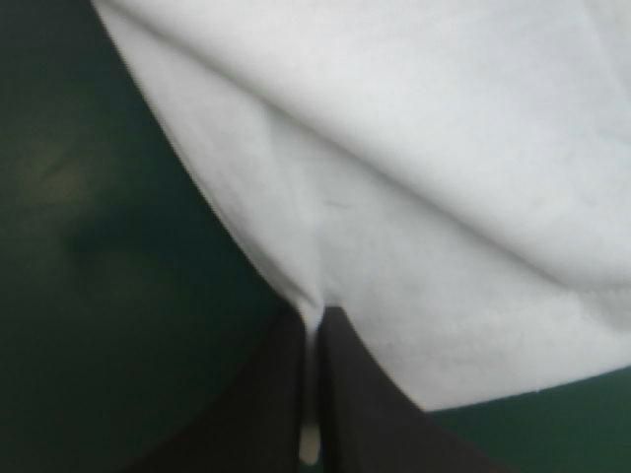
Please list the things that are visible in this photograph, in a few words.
White fabric, dark green surface, dark gripper fingers

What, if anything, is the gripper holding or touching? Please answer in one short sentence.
The gripper appears to be pinching the edge of a piece of white fabric.

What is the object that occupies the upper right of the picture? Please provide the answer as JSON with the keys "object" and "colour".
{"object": "cloth", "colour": "white"}

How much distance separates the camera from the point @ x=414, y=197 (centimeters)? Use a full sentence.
From where the picture was taken, the point @ x=414, y=197 is about 11.2 cm away.

